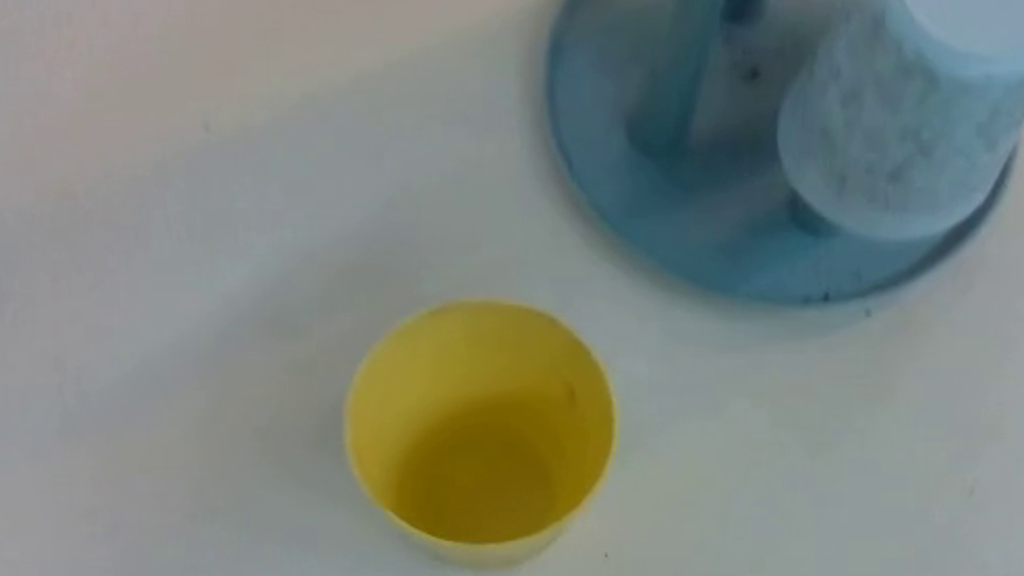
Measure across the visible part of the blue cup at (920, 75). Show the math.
Physical span ≈ 6.7 cm
Edges: (842, 18), (1015, 146)
Apparent span = sqrt((1015 - 842)^2 + (146 - 18)^2) = 215 px
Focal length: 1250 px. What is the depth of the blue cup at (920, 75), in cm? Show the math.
Distance from the camera = focal length * physical span / apparent span = 1250 * 6.7 / 215 = 39.0 cm
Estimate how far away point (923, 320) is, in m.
0.483
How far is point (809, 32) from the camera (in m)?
0.518
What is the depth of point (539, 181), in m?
0.491
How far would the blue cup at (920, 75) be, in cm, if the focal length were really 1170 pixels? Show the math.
Distance from the camera = focal length * physical span / apparent span = 1170 * 6.7 / 215 = 36.5 cm
